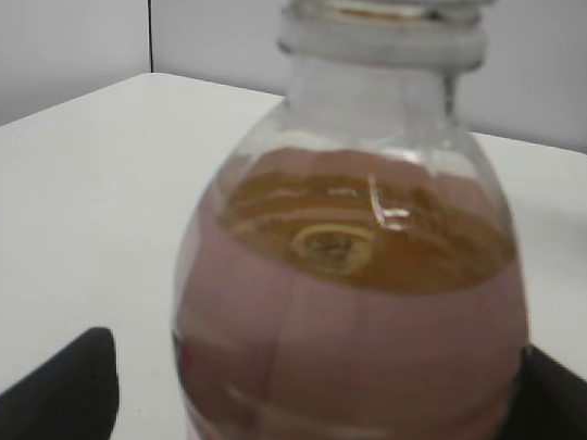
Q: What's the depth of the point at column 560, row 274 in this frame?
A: 0.355 m
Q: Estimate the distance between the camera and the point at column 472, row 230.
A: 0.395 m
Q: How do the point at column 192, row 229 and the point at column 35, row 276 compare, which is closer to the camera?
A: The point at column 35, row 276
